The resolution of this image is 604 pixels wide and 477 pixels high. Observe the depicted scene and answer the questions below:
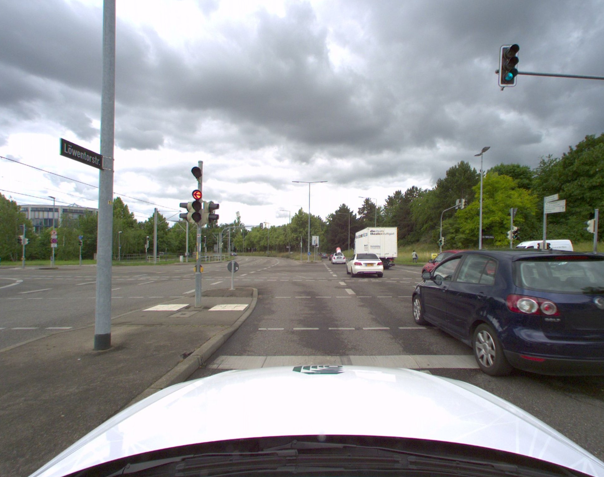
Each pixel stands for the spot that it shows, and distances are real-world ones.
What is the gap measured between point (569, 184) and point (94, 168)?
58577mm

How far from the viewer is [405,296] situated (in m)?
9.91

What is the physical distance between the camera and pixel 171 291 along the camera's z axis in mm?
11772

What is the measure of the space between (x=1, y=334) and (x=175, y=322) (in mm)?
3049

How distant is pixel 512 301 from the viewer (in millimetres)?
3221

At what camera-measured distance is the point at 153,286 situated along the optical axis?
13.9m

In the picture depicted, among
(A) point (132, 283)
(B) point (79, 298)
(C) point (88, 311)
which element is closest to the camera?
(C) point (88, 311)

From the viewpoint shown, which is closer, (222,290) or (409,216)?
(222,290)

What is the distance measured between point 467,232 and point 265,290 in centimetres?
4368

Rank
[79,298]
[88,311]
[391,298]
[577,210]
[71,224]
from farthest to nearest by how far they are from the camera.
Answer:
1. [71,224]
2. [577,210]
3. [79,298]
4. [391,298]
5. [88,311]

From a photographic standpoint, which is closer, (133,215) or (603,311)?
(603,311)

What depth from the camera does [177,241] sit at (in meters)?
78.7

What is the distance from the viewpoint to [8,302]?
9.93m

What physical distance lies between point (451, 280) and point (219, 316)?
5.01 meters

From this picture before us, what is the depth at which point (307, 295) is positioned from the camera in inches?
404

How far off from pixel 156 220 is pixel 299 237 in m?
34.4

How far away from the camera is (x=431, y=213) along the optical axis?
5980 cm

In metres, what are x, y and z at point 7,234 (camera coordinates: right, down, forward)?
(-43.65, -0.56, 47.16)

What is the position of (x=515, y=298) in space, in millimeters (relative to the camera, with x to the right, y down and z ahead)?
(2320, 647, 3187)

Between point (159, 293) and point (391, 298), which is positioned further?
point (159, 293)

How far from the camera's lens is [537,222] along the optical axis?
43638 mm

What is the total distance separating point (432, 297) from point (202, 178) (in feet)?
21.1

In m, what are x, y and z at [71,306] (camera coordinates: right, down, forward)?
(-6.64, 1.94, 9.01)
